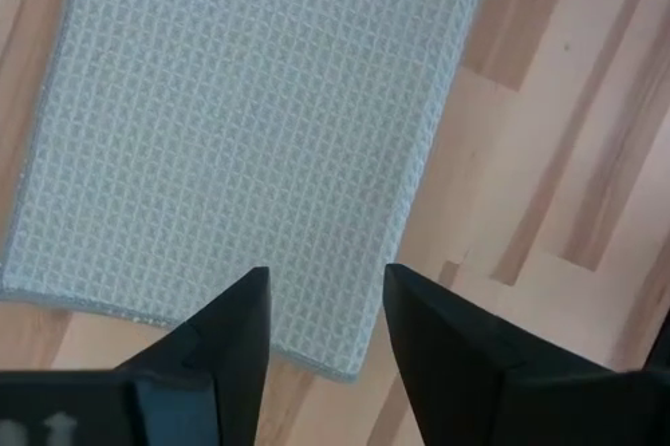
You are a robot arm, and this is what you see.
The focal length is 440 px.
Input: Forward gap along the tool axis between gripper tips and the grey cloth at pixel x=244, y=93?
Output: 0.134 meters
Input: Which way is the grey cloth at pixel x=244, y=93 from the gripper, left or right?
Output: Left
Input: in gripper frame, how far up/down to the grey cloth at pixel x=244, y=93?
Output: Up: 0.035 meters
